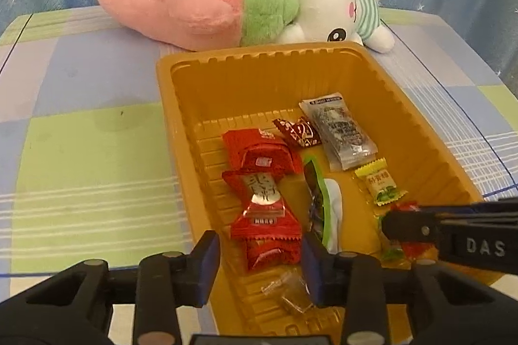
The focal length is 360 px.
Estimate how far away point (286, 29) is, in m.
0.405
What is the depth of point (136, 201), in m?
0.282
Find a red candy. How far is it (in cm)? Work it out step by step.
Pixel: (253, 150)
Edges: (225, 147), (295, 154)
Size in the image = √((295 - 225)² + (154 - 147)²) = 70 px
Real size ≈ 6.0 cm
Depth = focal length × real size / size in the image = 360 × 6.0 / 70 = 30.9 cm
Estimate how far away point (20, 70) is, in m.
0.373
